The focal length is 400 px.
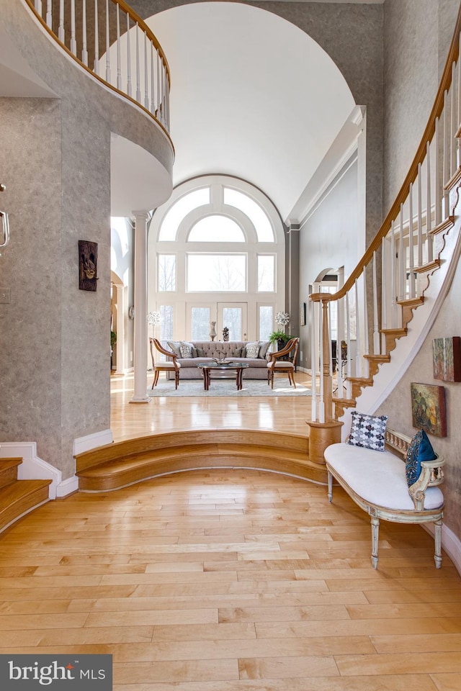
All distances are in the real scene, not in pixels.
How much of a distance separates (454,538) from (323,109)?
6.59 meters

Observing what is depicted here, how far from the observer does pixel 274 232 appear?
12.0 metres

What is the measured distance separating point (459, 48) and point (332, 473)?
2.97m

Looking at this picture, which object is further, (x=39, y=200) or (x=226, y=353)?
(x=226, y=353)

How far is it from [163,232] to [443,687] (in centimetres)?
1169

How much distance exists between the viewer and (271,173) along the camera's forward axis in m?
10.3

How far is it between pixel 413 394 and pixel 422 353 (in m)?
0.31

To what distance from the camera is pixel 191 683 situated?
151 cm

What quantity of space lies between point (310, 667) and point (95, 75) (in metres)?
4.45

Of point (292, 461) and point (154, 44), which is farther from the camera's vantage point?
point (154, 44)

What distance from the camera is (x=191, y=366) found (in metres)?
9.17

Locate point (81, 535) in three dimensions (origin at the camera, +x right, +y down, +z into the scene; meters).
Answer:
(-1.00, 1.27, 2.67)

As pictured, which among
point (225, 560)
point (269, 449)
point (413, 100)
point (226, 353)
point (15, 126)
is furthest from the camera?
point (226, 353)

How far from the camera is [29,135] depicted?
10.5 ft

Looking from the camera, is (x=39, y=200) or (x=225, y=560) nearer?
(x=225, y=560)

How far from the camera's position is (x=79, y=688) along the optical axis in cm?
148

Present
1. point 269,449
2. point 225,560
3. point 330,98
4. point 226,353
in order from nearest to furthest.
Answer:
1. point 225,560
2. point 269,449
3. point 330,98
4. point 226,353

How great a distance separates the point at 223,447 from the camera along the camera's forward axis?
4.20 m

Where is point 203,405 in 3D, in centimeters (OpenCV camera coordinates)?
(-39, 88, 580)

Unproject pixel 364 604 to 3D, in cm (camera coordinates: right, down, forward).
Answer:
(66, 128, 197)

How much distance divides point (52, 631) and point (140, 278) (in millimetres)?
4973

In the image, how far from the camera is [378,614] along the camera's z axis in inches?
74.9

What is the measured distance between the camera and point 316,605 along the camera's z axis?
6.41 ft
